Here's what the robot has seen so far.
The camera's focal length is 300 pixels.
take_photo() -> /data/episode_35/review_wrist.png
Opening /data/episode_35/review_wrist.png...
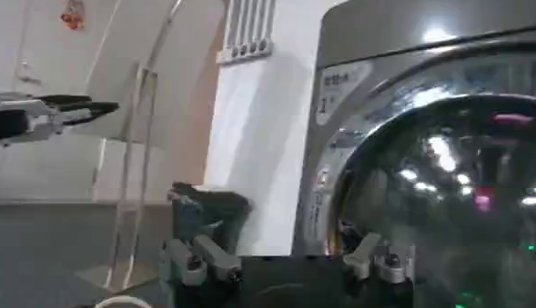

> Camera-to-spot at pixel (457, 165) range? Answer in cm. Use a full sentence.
The photo places the spot at pixel (457, 165) at a depth of 50.5 cm.
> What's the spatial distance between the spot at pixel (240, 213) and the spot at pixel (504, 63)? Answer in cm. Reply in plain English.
Straight-line distance, the spot at pixel (240, 213) to the spot at pixel (504, 63): 171.0 cm.
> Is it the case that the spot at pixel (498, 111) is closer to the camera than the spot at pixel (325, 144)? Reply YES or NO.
YES
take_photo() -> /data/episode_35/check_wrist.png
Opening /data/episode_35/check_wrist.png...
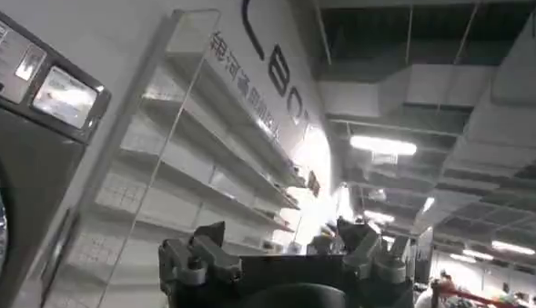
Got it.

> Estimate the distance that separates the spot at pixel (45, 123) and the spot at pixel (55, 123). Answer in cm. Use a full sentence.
The 3D distance between the spot at pixel (45, 123) and the spot at pixel (55, 123) comes to 2.1 cm.
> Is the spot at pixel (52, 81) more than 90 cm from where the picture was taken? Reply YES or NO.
NO
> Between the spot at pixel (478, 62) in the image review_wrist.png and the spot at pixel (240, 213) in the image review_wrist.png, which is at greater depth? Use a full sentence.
Of the two, the spot at pixel (478, 62) in the image review_wrist.png and the spot at pixel (240, 213) in the image review_wrist.png, the farther is the spot at pixel (240, 213) in the image review_wrist.png.
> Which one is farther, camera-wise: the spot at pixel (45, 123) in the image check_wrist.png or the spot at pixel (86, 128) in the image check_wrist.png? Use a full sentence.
Comparing how far the spot at pixel (45, 123) in the image check_wrist.png and the spot at pixel (86, 128) in the image check_wrist.png are from the camera, the farther is the spot at pixel (86, 128) in the image check_wrist.png.
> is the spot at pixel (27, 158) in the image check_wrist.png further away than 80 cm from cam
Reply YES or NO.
NO
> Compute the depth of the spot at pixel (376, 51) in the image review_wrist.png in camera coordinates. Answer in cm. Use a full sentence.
Along the camera's viewing axis, the spot at pixel (376, 51) in the image review_wrist.png is 58.5 cm out.
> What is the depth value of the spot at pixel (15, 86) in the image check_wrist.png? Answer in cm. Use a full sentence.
The camera sees the spot at pixel (15, 86) in the image check_wrist.png at a depth of 52.9 cm.
